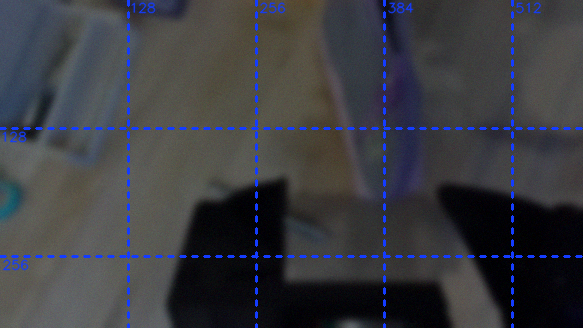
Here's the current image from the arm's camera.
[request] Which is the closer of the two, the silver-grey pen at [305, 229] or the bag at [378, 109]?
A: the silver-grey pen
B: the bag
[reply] B
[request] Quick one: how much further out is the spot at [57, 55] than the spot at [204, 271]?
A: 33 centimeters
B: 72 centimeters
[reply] A
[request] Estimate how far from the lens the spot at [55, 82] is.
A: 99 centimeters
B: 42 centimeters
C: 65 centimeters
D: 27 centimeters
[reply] B
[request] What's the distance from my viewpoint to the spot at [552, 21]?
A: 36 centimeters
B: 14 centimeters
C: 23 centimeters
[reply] A
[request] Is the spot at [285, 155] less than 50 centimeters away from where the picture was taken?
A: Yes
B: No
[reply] A
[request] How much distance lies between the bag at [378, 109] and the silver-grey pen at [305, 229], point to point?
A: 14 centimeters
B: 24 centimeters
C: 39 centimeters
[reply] A
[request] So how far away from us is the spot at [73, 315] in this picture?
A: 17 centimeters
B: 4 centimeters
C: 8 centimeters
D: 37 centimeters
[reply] D
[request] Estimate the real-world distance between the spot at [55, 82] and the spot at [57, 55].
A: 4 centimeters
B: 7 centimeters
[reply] A
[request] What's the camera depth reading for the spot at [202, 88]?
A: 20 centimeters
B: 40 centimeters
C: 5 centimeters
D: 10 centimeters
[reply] B
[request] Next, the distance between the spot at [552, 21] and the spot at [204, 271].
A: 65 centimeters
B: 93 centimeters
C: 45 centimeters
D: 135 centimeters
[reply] C
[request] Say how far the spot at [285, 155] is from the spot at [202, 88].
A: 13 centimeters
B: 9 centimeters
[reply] A
